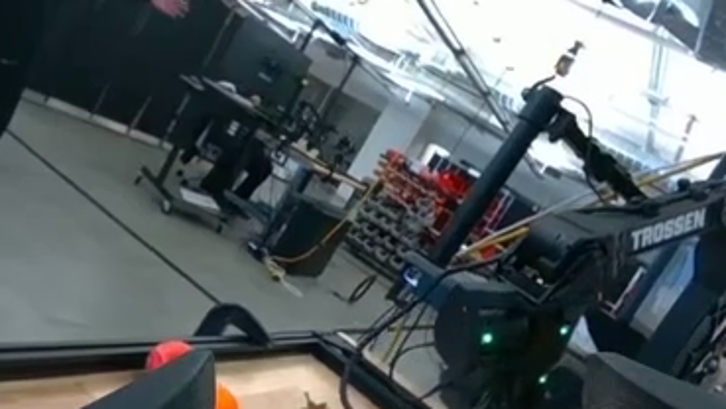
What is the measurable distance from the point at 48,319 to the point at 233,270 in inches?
60.79

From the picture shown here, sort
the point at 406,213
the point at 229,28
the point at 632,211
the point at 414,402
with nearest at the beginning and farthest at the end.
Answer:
the point at 632,211
the point at 414,402
the point at 406,213
the point at 229,28

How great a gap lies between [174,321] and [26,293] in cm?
58.5

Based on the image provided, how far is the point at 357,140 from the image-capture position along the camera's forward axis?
4.995 metres

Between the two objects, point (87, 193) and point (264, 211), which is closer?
point (87, 193)

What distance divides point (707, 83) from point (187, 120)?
3570 millimetres

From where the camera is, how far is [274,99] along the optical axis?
4.876m

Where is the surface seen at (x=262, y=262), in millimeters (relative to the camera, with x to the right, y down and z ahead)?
(-653, 381, 4111)

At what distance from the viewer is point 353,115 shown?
499.9 centimetres

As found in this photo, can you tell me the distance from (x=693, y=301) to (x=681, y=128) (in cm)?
431.1

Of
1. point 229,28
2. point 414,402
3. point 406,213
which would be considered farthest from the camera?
point 229,28

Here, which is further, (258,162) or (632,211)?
(258,162)

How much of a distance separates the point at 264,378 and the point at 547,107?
0.680 metres

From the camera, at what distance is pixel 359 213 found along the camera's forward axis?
461.5 cm

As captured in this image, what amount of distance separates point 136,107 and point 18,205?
205.3cm

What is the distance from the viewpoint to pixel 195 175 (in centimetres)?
471.8

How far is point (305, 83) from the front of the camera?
4985 mm

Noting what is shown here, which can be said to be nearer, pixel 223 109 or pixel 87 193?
pixel 87 193

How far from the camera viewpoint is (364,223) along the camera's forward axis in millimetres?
4651

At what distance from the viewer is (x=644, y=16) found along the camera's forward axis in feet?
13.391

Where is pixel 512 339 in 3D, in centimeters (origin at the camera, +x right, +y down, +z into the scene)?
(13.1, 11.9, 55.6)

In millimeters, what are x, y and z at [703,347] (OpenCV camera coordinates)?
(360, 151, 668)

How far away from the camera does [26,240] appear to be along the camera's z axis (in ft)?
8.741
